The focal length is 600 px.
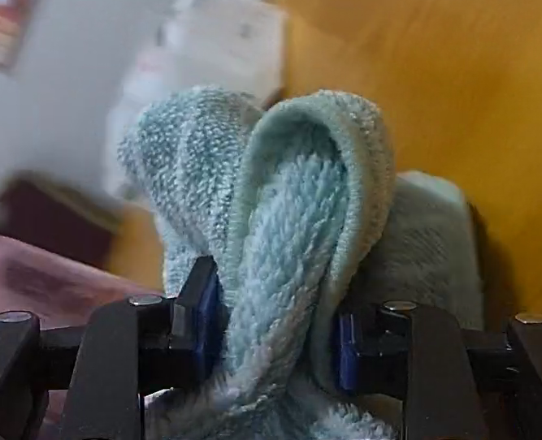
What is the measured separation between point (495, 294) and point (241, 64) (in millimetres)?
242

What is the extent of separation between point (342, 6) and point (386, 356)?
27.5cm

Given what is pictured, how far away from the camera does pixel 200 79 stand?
1.145 feet

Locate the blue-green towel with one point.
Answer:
(276,199)

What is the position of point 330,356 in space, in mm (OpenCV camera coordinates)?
(10, 23, 100)

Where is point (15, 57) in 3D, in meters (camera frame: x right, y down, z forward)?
(-0.725, -0.443, 1.561)

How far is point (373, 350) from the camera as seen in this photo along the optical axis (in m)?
0.090

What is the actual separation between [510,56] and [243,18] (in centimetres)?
23.8

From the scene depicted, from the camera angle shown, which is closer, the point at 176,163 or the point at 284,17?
the point at 176,163

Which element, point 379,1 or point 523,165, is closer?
point 523,165

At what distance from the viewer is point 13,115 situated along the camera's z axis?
164.9 centimetres

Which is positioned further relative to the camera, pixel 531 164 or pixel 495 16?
pixel 495 16

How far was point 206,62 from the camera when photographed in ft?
1.128

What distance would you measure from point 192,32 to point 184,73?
0.088 ft

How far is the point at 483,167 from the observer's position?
176 mm

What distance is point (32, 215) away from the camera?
5.708ft

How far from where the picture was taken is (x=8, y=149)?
1.703 metres

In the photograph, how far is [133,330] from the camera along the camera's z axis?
0.294 ft
